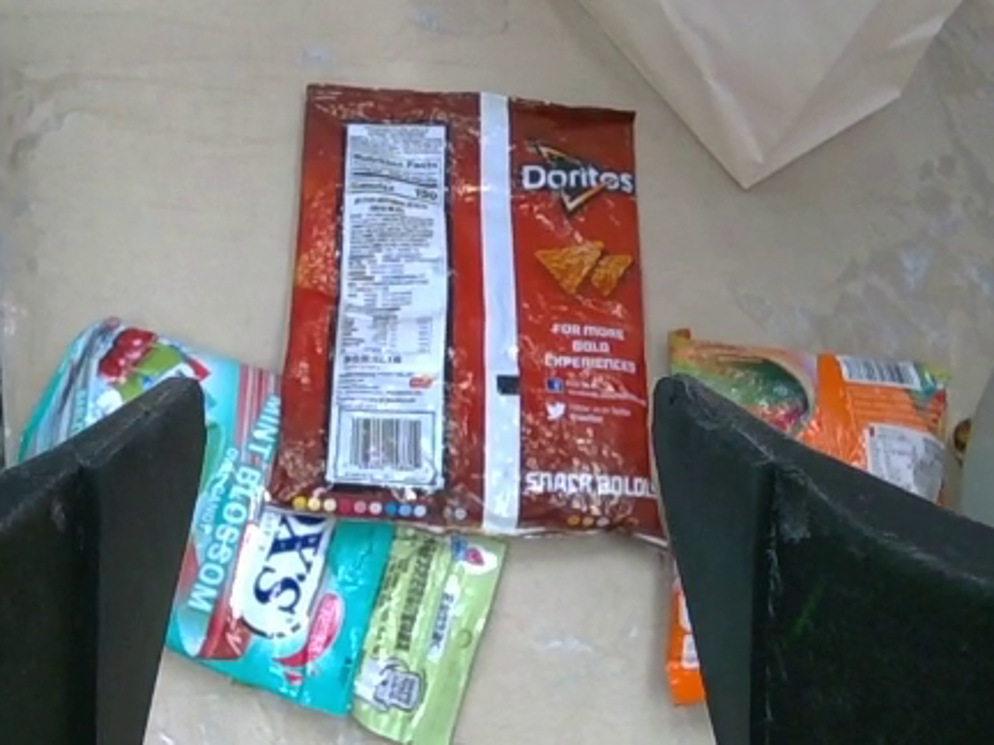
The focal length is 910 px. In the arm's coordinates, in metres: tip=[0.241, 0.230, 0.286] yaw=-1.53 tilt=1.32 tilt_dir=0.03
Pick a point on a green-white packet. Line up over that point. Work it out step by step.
Green-white packet: pixel (442, 578)
Where the gripper would land: (418, 584)
Gap right in the image: about 0.011 m
Gap up in the image: about 0.003 m
Image right, in the arm's axes = (cos(yaw), sin(yaw)) = (cos(-1.53), sin(-1.53)) = (0.041, -0.999)
Image up, in the arm's axes = (-sin(yaw), cos(yaw)) = (0.999, 0.041)
Move = gap right * image right + gap up * image up = 0.011 * (0.041, -0.999) + 0.003 * (0.999, 0.041) = (0.003, -0.011) m
New position = tip + move = (0.241, 0.230) + (0.003, -0.011) = (0.244, 0.219) m
Distance to move = sqrt(0.003^2 + (-0.011)^2) = 0.011 m
Already lined up (within 0.02 m)? 0.011 < 0.02, so yes
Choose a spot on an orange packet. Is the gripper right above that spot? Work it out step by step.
Orange packet: pixel (870, 412)
Where the gripper would land: (418, 584)
Gap right in the image: about 0.202 m
Gap up in the image: about 0.070 m
Image right, in the arm's axes = (cos(yaw), sin(yaw)) = (cos(-1.53), sin(-1.53)) = (0.041, -0.999)
Image up, in the arm's axes = (-sin(yaw), cos(yaw)) = (0.999, 0.041)
Move = gap right * image right + gap up * image up = 0.202 * (0.041, -0.999) + 0.070 * (0.999, 0.041) = (0.078, -0.199) m
New position = tip + move = (0.241, 0.230) + (0.078, -0.199) = (0.319, 0.031) m
Distance to move = sqrt(0.078^2 + (-0.199)^2) = 0.214 m
Lined up (within 0.02 m)? 0.214 >= 0.02, so no
